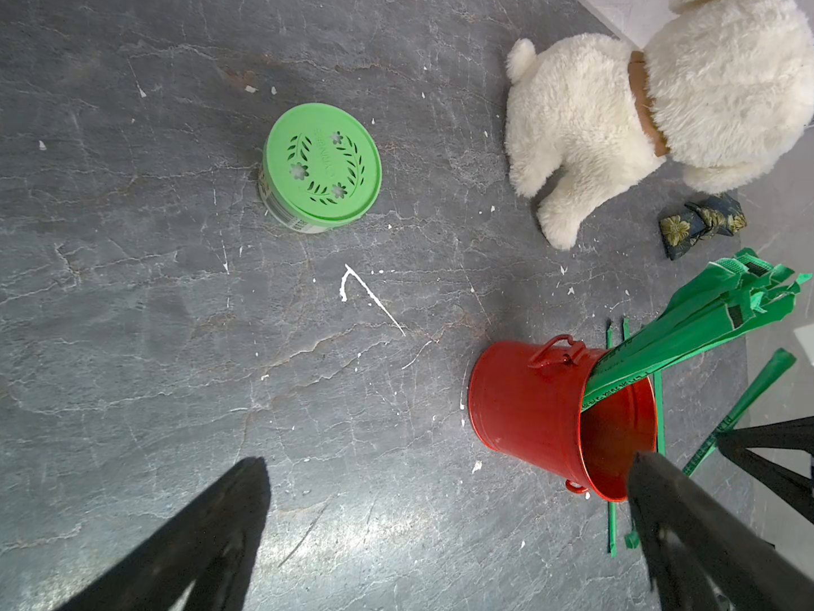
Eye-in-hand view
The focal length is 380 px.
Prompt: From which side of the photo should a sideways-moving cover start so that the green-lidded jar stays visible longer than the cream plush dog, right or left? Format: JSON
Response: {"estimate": "right"}

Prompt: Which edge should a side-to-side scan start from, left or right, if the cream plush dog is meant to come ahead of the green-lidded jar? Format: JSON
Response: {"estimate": "right"}

